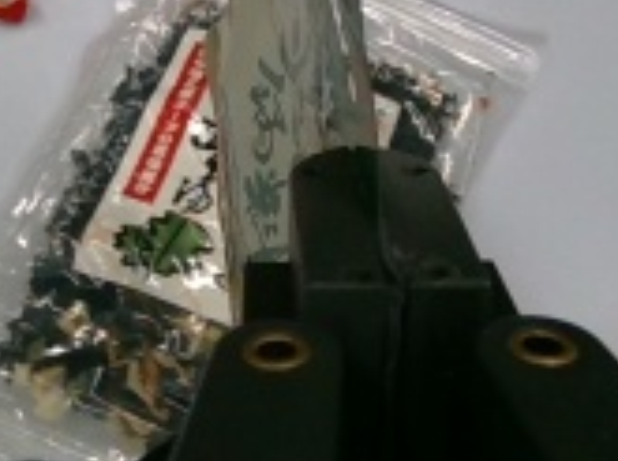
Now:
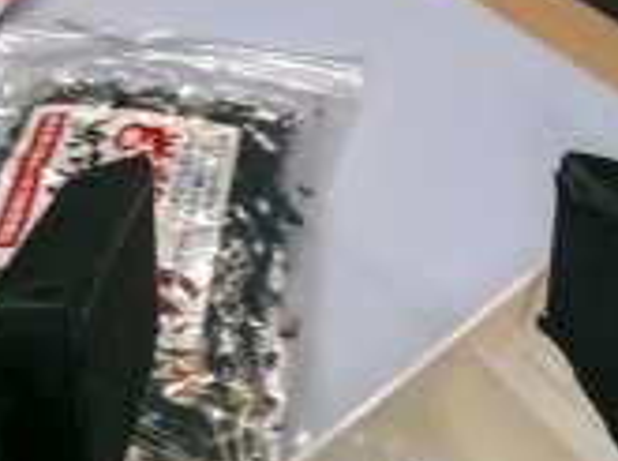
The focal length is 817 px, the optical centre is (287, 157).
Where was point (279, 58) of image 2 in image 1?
[451, 19]
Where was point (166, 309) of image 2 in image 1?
hidden
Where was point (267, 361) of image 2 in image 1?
hidden
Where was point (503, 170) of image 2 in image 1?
out of view
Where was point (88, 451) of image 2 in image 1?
on the gripper
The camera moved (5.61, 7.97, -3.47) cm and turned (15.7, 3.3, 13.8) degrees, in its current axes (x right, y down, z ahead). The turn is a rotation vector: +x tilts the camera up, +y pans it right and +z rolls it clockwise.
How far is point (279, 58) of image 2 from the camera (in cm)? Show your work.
Same point in image 1: (451, 19)
Lens distortion: small
With the camera's turn undone = (451, 19) rotated by (-15.7, -3.3, -13.8) degrees = (391, 214)
Disparity in y = 214 - 58 = 156 px
Pixels from centre = 214 - 157 = 57 px
Depth = (focal length · move down - pixels from centre · move ahead) / disparity = (817 · 7.97 - 57 · (-3.47)) / 156 = (6511.49 - (-197.79)) / 156 = 6709.28 / 156 = 43.0 cm
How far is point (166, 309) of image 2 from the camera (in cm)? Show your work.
Same point in image 1: hidden, so can't triangulate
Depth ≈ 31.5 cm
